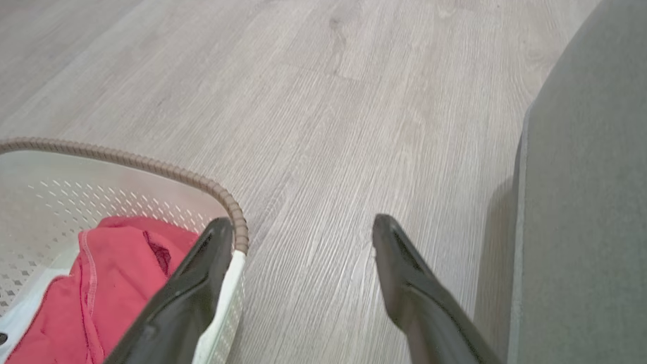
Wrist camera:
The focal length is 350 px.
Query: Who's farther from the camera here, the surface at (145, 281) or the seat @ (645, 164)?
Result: surface at (145, 281)
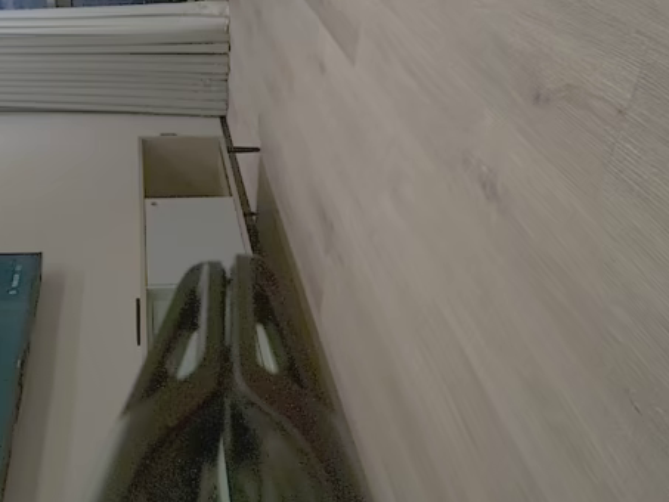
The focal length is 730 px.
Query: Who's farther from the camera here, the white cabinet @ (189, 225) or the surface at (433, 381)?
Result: white cabinet @ (189, 225)
